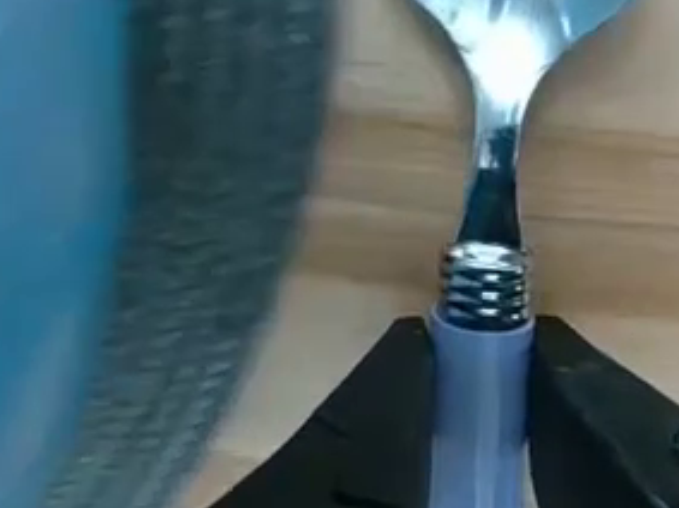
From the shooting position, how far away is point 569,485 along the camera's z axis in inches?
3.22

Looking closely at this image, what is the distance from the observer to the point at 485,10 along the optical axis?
0.088 m

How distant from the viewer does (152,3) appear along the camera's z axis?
0.303ft

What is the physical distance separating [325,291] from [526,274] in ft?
0.104

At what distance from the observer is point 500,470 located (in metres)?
0.100

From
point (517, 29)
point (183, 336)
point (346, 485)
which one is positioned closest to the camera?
point (346, 485)

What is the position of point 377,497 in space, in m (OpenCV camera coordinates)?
(0.003, 0.019, 0.061)

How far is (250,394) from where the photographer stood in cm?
12.4

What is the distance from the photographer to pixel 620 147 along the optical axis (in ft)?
0.326

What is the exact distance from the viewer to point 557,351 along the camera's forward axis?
3.61 inches

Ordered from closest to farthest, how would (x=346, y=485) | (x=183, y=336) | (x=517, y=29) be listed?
(x=346, y=485), (x=517, y=29), (x=183, y=336)

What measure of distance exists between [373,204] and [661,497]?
5.9 cm

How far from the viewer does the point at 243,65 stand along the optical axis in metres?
0.098

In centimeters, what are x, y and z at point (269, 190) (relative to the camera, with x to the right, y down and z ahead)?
(-0.9, -0.9, 10.7)

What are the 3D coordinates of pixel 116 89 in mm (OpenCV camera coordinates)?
(-26, -19, 94)

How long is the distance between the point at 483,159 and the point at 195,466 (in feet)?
0.223

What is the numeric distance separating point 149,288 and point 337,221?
1.05 inches

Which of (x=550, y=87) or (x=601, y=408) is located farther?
(x=550, y=87)

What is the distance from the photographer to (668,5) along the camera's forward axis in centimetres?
9.2

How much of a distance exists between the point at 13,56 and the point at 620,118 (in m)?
0.072

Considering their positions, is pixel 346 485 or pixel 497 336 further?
pixel 497 336
